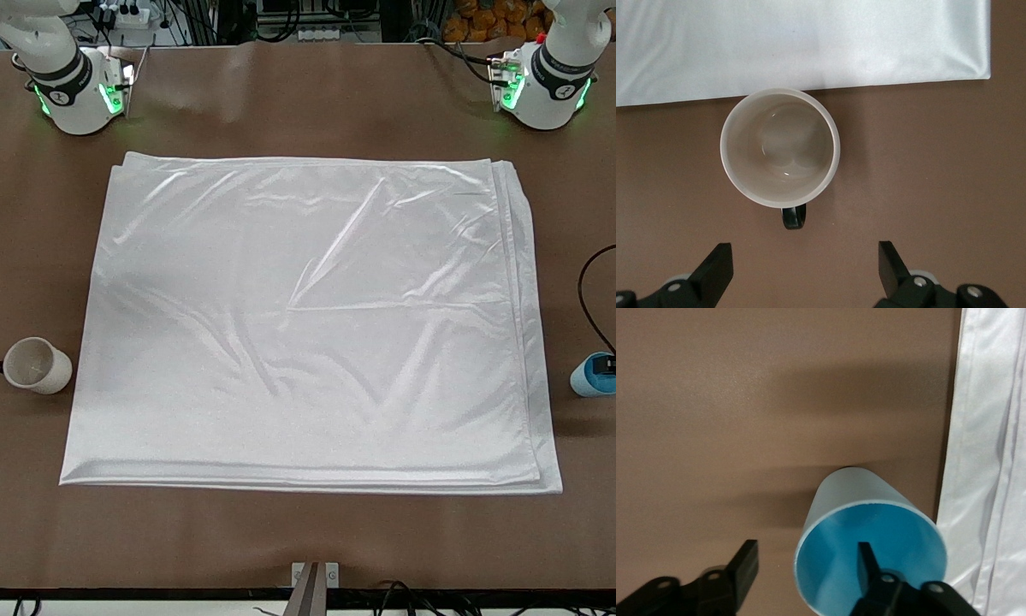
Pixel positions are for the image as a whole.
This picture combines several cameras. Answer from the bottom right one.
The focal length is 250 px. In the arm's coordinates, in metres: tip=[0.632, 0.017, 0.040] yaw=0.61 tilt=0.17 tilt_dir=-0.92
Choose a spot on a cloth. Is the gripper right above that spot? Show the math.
Cloth: at (987, 468)
Where the gripper would land: (807, 558)
Gap right in the image ≈ 0.140 m
Gap up in the image ≈ 0.046 m
Image right, in the arm's axes = (cos(yaw), sin(yaw)) = (cos(0.61), sin(0.61)) = (0.820, 0.573)
Image up, in the arm's axes = (-sin(yaw), cos(yaw)) = (-0.573, 0.820)
Move = gap right * image right + gap up * image up = 0.140 * (0.820, 0.573) + 0.046 * (-0.573, 0.820) = (0.088, 0.118) m
New position = tip + move = (0.632, 0.017) + (0.088, 0.118) = (0.720, 0.135) m
Distance to move = sqrt(0.088^2 + 0.118^2) = 0.147 m
Lined up (within 0.02 m)? 0.147 >= 0.02, so no
